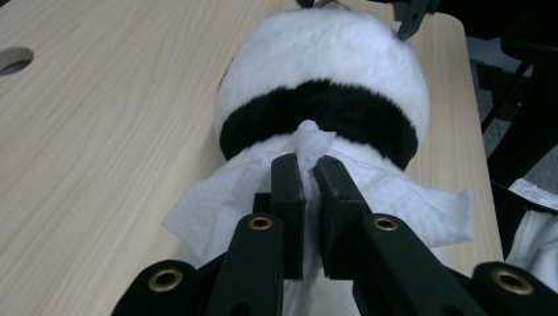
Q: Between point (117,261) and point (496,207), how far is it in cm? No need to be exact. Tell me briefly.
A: Estimated: 44 centimeters.
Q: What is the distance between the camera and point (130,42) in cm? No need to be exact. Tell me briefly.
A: Maybe 34 centimeters.
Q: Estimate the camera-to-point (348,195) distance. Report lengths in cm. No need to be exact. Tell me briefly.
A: Estimated at 8 centimeters.
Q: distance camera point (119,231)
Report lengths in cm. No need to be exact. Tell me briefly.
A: About 22 centimeters from the camera.
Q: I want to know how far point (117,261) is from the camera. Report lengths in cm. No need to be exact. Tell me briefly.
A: Around 21 centimeters.
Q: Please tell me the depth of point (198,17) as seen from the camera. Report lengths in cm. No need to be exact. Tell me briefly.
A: 37 centimeters from the camera.
